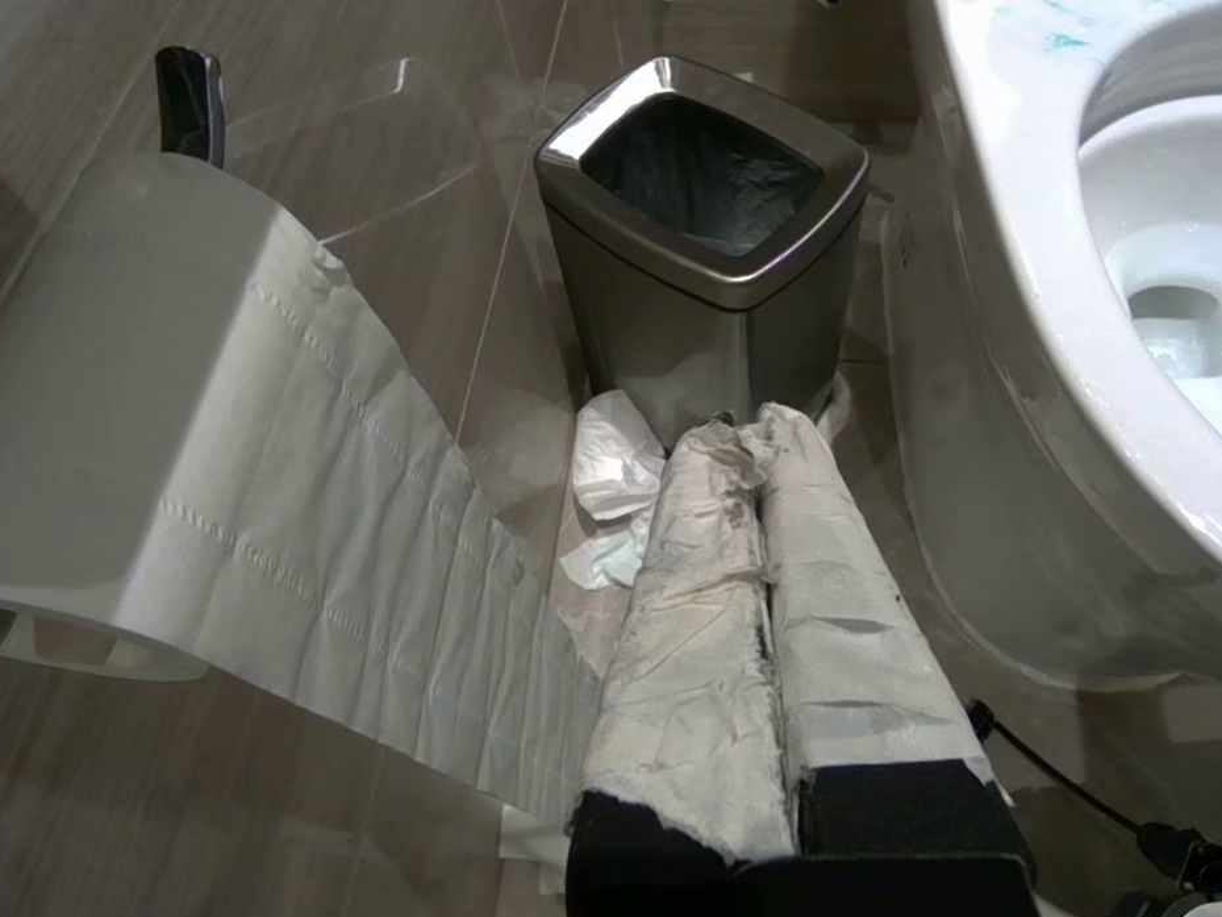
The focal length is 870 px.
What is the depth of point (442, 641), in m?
0.309
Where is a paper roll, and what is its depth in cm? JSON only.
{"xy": [73, 434], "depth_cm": 16.9}
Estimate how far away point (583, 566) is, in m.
0.834
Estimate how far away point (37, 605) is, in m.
0.155
